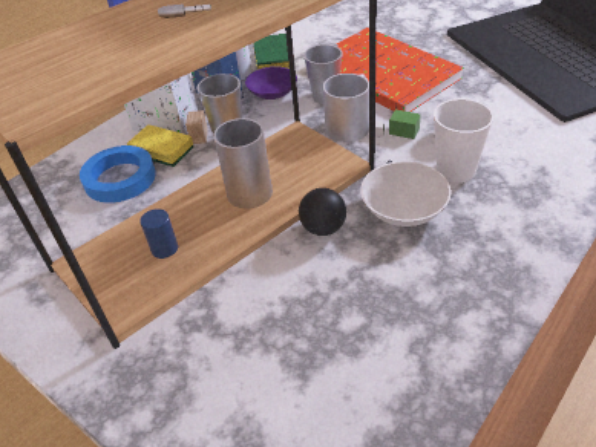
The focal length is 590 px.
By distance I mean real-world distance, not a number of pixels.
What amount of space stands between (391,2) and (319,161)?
1.973 feet

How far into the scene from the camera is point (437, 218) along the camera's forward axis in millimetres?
840

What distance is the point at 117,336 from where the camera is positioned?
72.5cm

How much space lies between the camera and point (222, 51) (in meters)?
0.619

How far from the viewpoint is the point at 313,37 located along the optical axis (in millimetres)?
1248

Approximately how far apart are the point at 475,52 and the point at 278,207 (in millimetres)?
554

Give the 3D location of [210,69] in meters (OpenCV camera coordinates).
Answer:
(-0.153, -0.271, 1.050)

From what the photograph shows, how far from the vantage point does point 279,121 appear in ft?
3.409

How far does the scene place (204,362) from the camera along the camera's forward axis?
703 mm

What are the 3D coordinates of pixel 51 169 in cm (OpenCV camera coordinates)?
(-40.5, -9.0, 99.3)

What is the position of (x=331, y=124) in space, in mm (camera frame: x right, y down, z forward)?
(55, -162, 971)

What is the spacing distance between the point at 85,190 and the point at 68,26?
1.060ft

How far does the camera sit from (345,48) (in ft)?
3.812

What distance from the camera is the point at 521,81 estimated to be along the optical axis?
104.8 centimetres

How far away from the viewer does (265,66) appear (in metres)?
1.125
